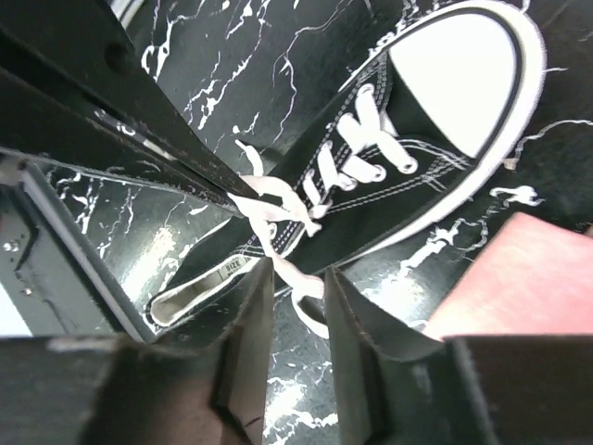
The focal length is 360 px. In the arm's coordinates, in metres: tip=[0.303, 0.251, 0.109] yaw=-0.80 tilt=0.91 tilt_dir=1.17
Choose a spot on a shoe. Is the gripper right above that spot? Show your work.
Shoe: pixel (424, 120)
Where the gripper would land: (351, 253)
Error right in the picture ≈ 0.043 m
Error up in the picture ≈ 0.067 m
Picture right, in the arm's axes = (cos(yaw), sin(yaw)) = (cos(-0.80), sin(-0.80)) = (0.697, -0.717)
Picture up, in the arm's axes = (-sin(yaw), cos(yaw)) = (0.717, 0.697)
Move = error right × picture right + error up × picture up = 0.043 × (0.697, -0.717) + 0.067 × (0.717, 0.697) = (0.078, 0.016) m
Goal = tip + move = (0.303, 0.251) + (0.078, 0.016) = (0.381, 0.267) m
Length of the move = √(0.078² + 0.016²) = 0.080 m
Lined up (within 0.02 m)? 0.080 ≥ 0.02, so no
